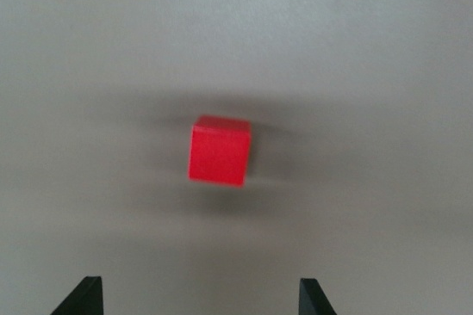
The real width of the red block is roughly 5 cm.
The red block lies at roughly 28 cm from the camera.
